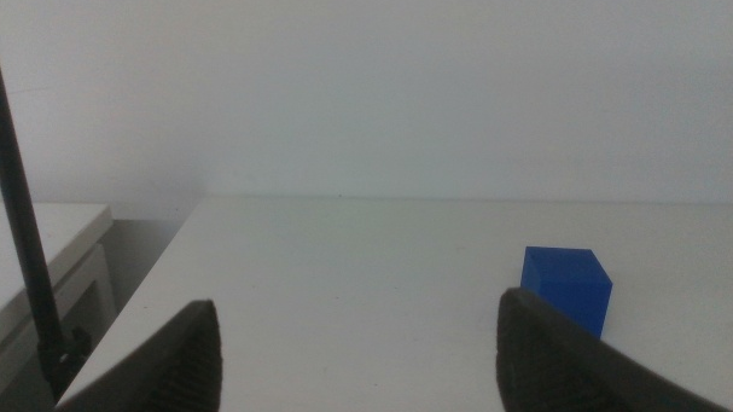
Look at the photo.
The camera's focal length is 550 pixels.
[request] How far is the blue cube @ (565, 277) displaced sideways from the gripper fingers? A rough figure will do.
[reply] It comes to 6 in to the right.
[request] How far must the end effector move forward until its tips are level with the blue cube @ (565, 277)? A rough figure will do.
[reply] 9 in ahead.
